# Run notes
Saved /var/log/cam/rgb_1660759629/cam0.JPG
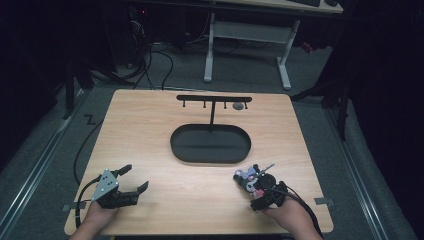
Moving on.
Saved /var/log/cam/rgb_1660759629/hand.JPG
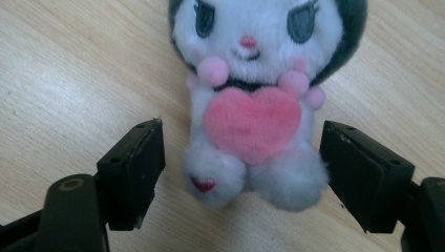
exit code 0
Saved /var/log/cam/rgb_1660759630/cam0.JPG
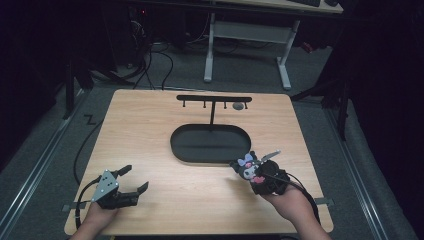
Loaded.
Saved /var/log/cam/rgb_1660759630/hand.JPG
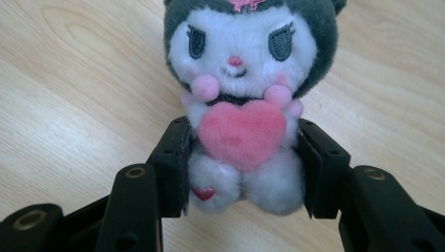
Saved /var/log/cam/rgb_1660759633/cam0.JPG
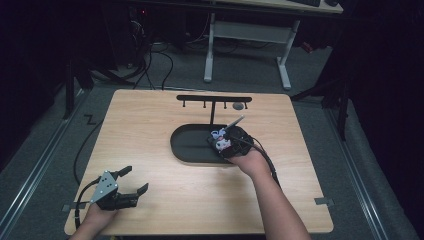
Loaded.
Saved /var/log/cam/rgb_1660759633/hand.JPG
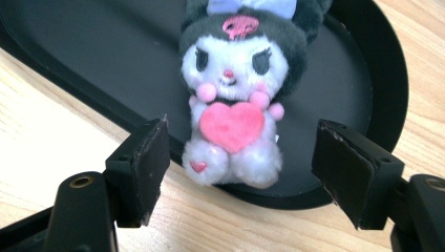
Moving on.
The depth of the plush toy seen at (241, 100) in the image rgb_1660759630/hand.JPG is 71 mm.
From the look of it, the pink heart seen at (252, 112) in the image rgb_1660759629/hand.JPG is 69 mm from the camera.
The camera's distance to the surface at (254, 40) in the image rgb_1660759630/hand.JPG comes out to 65 mm.
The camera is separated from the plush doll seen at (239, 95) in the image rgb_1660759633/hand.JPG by 115 mm.
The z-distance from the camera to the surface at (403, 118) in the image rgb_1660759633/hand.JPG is 137 mm.
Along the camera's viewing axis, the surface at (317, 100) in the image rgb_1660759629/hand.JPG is 84 mm out.
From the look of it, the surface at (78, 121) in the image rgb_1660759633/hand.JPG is 153 mm from the camera.
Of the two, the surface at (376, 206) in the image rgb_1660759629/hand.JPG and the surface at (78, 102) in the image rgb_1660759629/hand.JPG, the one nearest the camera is the surface at (376, 206) in the image rgb_1660759629/hand.JPG.
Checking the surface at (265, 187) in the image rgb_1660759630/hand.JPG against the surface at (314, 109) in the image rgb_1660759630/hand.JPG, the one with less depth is the surface at (265, 187) in the image rgb_1660759630/hand.JPG.
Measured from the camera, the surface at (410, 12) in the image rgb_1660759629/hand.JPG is 123 mm away.
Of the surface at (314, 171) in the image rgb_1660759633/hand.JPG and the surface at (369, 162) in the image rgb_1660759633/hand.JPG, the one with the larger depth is the surface at (314, 171) in the image rgb_1660759633/hand.JPG.
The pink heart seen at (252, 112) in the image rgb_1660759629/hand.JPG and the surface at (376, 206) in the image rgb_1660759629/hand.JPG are 46 mm apart.
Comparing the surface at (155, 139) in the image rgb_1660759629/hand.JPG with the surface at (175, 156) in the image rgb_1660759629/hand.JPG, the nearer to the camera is the surface at (155, 139) in the image rgb_1660759629/hand.JPG.
